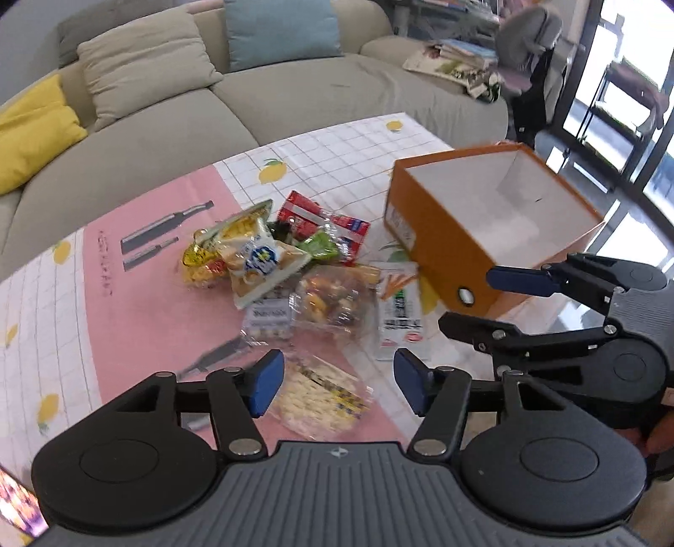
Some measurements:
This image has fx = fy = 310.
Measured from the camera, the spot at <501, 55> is 97 cm away.
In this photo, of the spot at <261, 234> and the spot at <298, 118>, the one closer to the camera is the spot at <261, 234>.
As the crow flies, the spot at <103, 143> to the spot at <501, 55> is 153 cm.
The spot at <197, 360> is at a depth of 33 cm.
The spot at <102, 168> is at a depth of 55 cm.
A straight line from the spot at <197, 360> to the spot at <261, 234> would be 17 cm long.
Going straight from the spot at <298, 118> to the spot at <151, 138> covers 37 cm.
